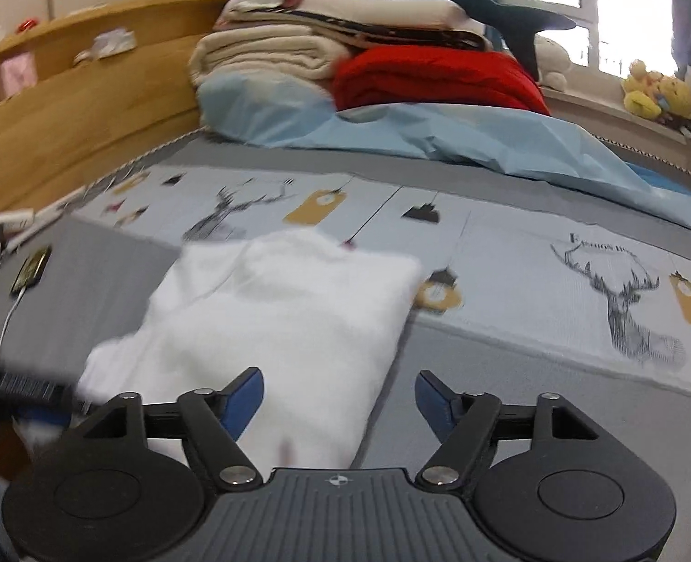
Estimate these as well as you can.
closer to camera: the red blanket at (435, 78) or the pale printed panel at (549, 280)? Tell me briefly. The pale printed panel, I think.
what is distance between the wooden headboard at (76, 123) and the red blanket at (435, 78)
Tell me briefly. Just about 105.2 cm.
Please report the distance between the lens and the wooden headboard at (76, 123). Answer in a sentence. It's roughly 74.9 cm from the lens.
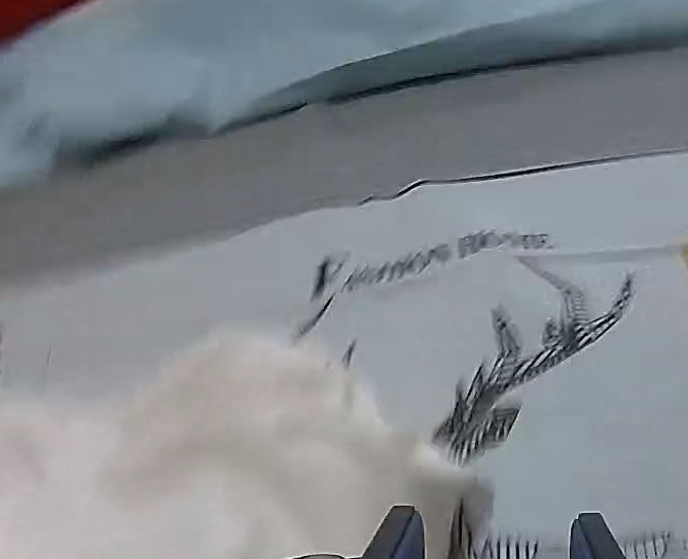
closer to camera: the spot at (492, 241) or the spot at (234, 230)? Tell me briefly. The spot at (492, 241), I think.
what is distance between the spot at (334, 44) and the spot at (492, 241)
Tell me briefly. Just about 27.2 cm.
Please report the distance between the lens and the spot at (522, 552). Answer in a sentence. It's roughly 24.8 cm from the lens.
